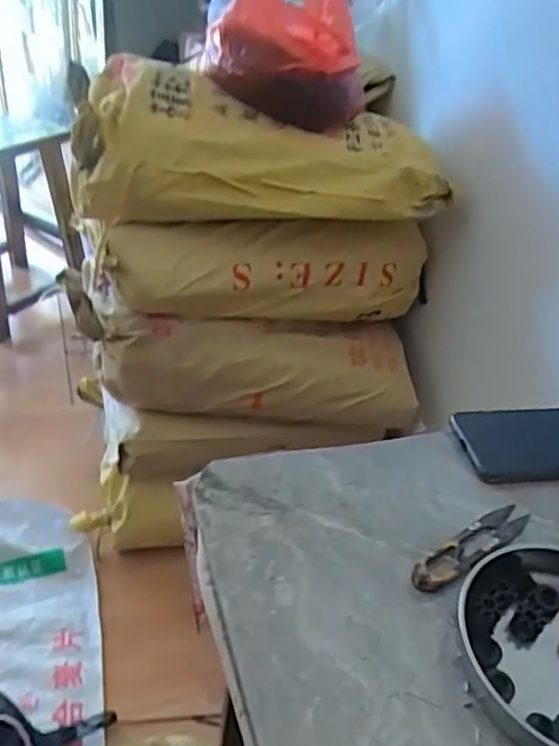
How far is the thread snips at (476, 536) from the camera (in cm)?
46.0
